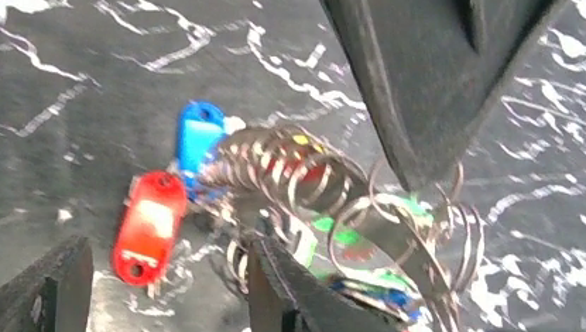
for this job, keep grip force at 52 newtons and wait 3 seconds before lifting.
How far does the camera sit from the point at (x=45, y=65)? Report lengths in meters. -> roughly 0.255 m
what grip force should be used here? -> the grip force should be 52 newtons.
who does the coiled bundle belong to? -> can't tell from the photo
Checking: how far is the point at (x=147, y=226) from my camera right now? Report lengths in meters. -> roughly 0.240 m
Estimate the camera's range to the point at (x=319, y=119). Report lengths in meters. -> roughly 0.322 m
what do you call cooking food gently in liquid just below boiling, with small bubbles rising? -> simmering
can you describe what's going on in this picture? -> a tangled bundle of pale, see-through-looking coils and rings with bits of red, blue and green is lying on a dark surface with white veins. a red tag-like piece and a blue one stick out at one end. dark gripper parts show at the top and bottom of the view, and the picture is a bit blurry.
I'd like the distance from the camera to the point at (x=99, y=116). Report lengths in meters. -> roughly 0.262 m
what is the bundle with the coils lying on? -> it's lying on a dark surface with white, marble-like veins.
